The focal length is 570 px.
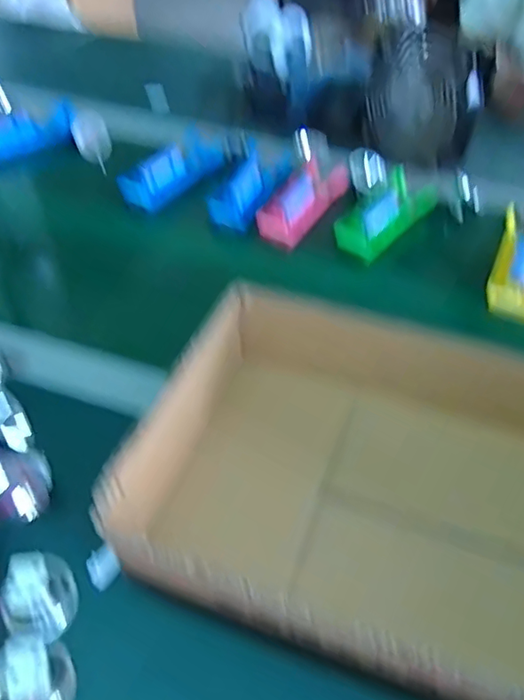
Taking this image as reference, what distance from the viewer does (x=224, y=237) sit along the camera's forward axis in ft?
2.168

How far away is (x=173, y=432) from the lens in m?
0.377

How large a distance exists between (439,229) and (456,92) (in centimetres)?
15.5

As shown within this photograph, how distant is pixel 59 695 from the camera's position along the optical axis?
1.032ft

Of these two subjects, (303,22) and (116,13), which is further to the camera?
(116,13)

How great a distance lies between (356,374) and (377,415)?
1.46 inches

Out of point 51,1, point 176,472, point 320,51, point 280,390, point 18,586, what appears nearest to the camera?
point 18,586

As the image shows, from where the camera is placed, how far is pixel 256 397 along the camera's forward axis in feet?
1.417

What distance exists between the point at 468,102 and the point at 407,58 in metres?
0.101

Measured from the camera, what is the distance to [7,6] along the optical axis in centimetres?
214.4

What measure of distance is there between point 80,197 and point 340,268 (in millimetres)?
1164

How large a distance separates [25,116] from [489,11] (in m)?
0.760

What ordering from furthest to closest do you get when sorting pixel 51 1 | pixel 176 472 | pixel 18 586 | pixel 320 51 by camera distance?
pixel 51 1
pixel 320 51
pixel 176 472
pixel 18 586

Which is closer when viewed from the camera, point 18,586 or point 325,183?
point 18,586

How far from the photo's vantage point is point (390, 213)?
0.638 m

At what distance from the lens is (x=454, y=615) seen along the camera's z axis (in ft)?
1.273

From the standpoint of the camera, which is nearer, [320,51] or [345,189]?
[345,189]

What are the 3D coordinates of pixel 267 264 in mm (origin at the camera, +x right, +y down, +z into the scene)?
(7, -98, 650)

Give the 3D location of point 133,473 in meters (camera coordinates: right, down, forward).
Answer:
(-0.077, 0.074, 0.338)

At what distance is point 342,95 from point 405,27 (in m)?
0.130

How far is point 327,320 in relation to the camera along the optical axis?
45.9 cm

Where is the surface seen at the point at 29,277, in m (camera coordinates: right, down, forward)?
(-0.465, -0.146, 1.135)

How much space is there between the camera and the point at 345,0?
1.072 m
